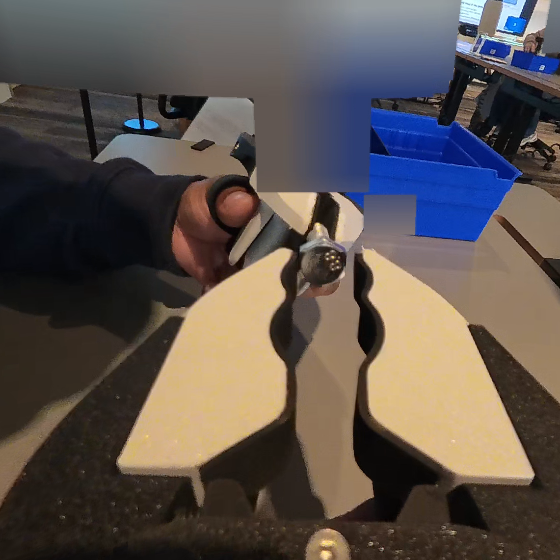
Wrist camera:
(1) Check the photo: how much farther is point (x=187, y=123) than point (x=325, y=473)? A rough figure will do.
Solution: Roughly 2.29 m
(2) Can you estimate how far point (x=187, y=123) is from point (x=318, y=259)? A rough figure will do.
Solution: Roughly 2.64 m
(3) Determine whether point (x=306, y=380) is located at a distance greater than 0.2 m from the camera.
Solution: Yes
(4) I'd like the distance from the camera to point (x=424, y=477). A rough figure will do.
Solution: Roughly 0.06 m
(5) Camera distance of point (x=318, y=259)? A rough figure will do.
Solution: Roughly 0.14 m
